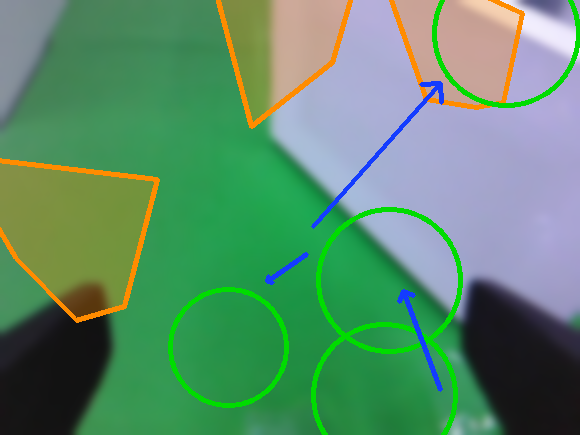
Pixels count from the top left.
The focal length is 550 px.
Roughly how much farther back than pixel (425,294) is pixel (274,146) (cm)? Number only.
14.7
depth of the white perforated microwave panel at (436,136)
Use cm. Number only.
38.5
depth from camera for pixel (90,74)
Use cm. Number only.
71.3
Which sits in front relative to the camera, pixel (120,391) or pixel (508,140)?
pixel (508,140)
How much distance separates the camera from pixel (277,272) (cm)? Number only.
47.6
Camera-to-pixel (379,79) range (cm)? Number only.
41.3
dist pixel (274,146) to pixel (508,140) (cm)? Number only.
32.0
